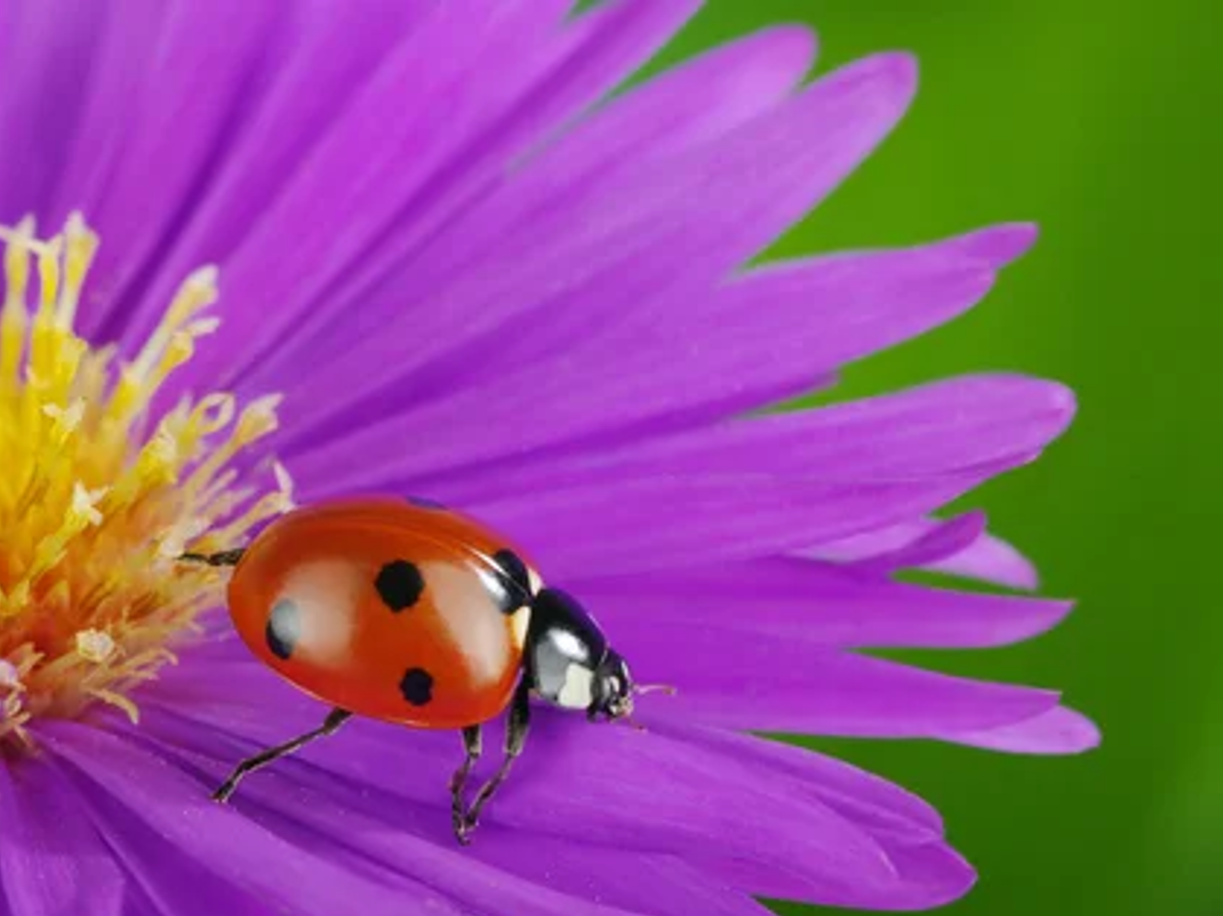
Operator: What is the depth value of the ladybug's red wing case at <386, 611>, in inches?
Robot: Approximately 2.4 inches.
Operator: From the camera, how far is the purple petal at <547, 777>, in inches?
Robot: It's 2.4 inches away.
